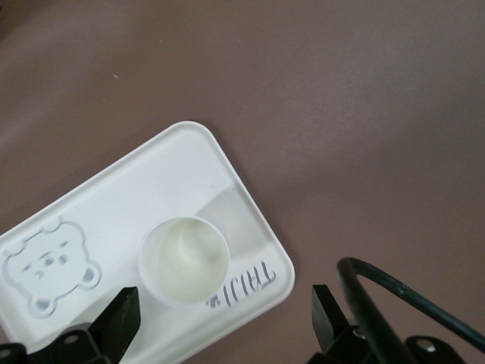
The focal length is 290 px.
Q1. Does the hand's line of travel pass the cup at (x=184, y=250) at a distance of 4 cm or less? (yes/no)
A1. no

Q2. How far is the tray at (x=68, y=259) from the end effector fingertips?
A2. around 25.2 cm

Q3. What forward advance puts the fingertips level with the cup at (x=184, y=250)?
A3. around 15.8 cm

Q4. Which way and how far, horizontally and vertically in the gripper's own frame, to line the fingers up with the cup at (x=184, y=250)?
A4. 5.4 cm to the left / 3.3 cm down

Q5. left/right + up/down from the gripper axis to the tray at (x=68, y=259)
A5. 18.7 cm to the left / 4.6 cm down

